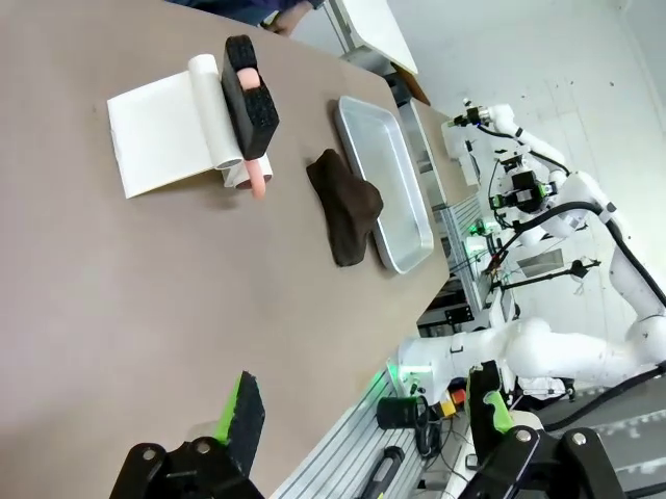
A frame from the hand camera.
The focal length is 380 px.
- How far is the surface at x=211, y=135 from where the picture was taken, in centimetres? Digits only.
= 30.2
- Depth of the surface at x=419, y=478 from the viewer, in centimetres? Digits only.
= 95.2
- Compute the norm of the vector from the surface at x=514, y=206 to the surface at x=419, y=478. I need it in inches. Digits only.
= 31.4
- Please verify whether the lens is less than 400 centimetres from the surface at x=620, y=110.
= Yes.
